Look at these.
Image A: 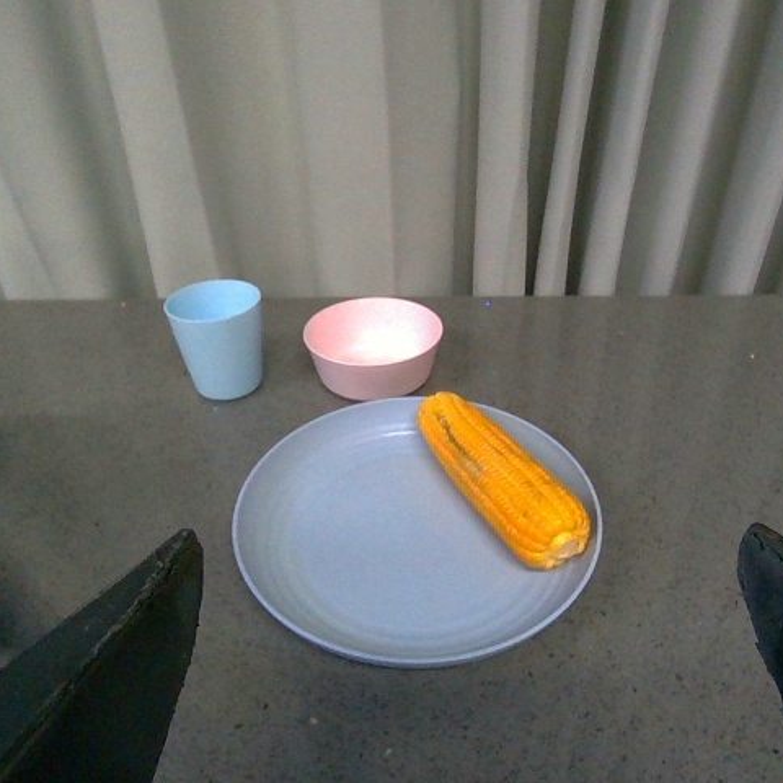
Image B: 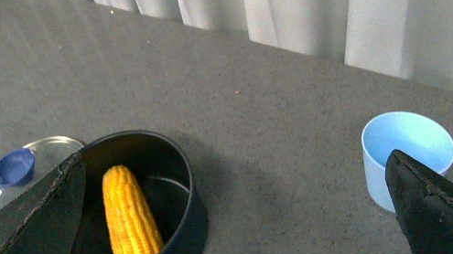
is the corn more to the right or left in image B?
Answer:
left
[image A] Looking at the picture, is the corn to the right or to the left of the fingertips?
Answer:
right
